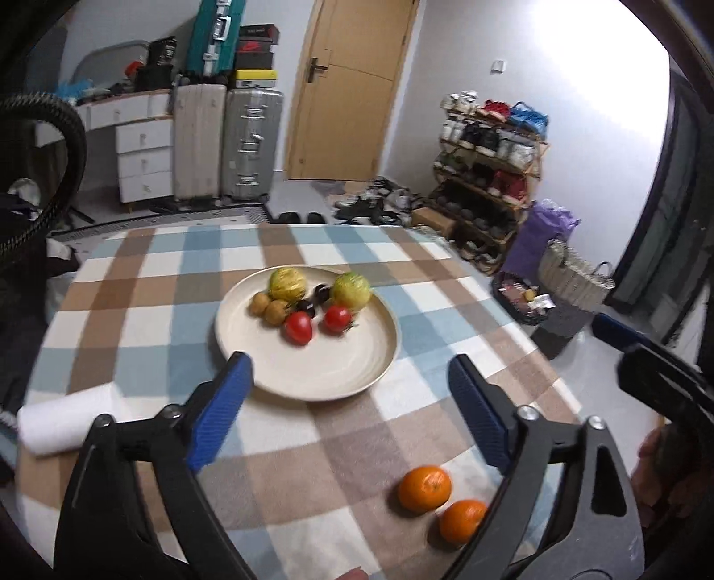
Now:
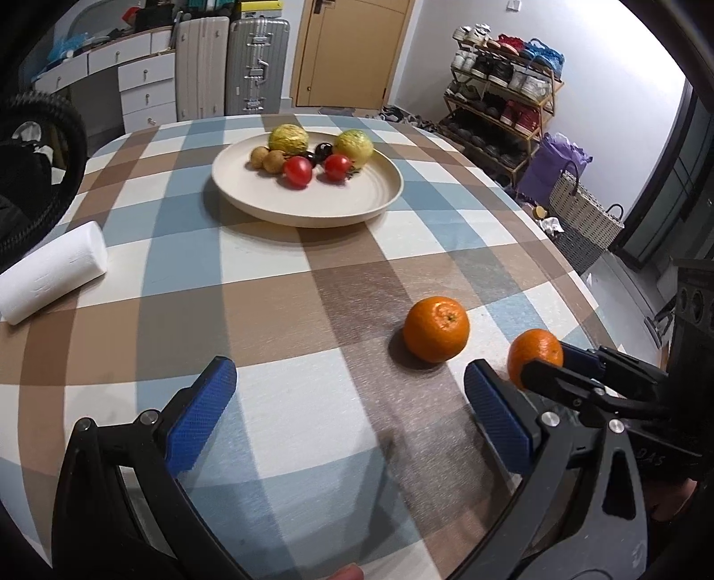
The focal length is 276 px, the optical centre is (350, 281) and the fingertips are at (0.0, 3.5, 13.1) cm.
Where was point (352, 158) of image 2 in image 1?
[350, 309]
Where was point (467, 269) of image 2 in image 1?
[455, 415]
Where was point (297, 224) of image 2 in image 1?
[305, 399]
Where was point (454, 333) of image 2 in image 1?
[438, 495]
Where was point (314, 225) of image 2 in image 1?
[320, 400]
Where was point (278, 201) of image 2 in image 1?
[282, 367]
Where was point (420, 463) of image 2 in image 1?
out of view
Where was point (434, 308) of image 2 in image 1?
[424, 481]
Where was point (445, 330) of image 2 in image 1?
[432, 495]
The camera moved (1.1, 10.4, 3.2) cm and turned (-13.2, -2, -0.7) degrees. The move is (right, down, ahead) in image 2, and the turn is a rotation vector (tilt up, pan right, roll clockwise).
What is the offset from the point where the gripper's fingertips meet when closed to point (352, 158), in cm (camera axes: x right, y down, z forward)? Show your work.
Match in image 1: (350, 309)
Lens distortion: too large to triangulate
Depth by eye: about 31.9 cm
Right of the camera: about 0.3 cm
Down from the camera: about -15.2 cm
From the fingertips = (right, down, depth) - fingertips = (0.3, -15.2, 31.9) - (0.0, 3.5, 13.1) = (0.3, -18.7, 18.8) cm
Would the fingertips close on that exact spot? no
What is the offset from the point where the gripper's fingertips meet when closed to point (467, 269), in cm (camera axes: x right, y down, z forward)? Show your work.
Match in image 1: (455, 415)
Lens distortion: too large to triangulate
Depth by eye: about 27.1 cm
Right of the camera: about 12.3 cm
Down from the camera: about -1.2 cm
From the fingertips = (right, down, depth) - fingertips = (12.3, -1.2, 27.1) - (0.0, 3.5, 13.1) = (12.3, -4.7, 14.0) cm
Would the fingertips close on that exact spot? no
